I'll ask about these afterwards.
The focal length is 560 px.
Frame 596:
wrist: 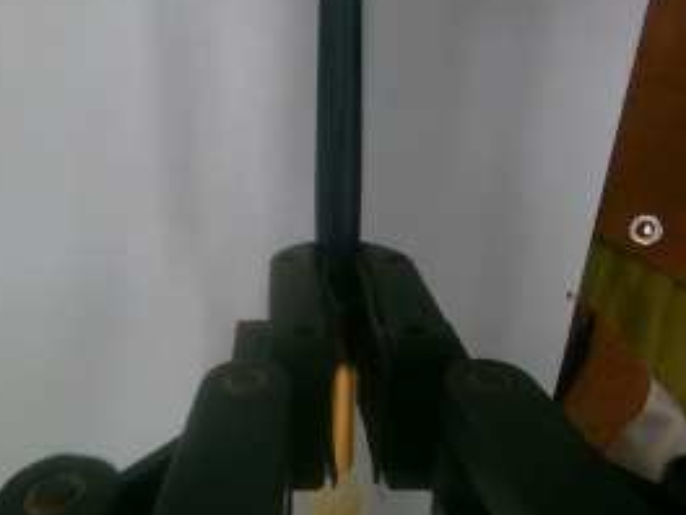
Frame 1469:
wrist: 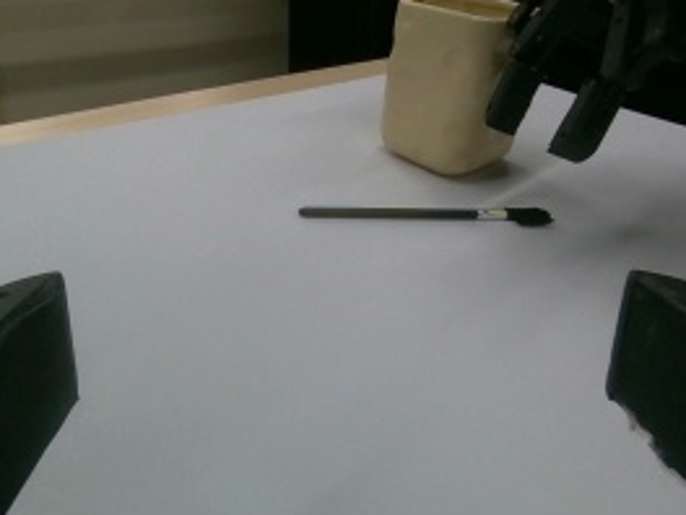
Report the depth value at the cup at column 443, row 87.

roughly 0.378 meters

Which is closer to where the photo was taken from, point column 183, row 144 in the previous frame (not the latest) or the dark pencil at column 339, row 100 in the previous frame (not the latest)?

the dark pencil at column 339, row 100 in the previous frame (not the latest)

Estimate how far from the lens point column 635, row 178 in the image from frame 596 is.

roughly 0.221 meters

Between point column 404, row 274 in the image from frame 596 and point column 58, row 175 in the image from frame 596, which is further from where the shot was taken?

point column 58, row 175 in the image from frame 596

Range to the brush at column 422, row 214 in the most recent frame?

roughly 0.360 meters

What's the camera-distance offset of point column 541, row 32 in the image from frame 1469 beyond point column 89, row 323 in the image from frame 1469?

roughly 0.086 meters

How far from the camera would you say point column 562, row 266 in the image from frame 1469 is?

roughly 0.331 meters

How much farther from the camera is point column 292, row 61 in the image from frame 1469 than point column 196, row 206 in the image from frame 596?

1.335 meters

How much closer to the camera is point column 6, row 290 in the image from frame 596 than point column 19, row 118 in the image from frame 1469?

1.223 meters

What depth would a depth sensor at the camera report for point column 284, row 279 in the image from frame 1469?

roughly 0.289 meters

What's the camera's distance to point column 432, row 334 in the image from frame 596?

roughly 0.080 meters

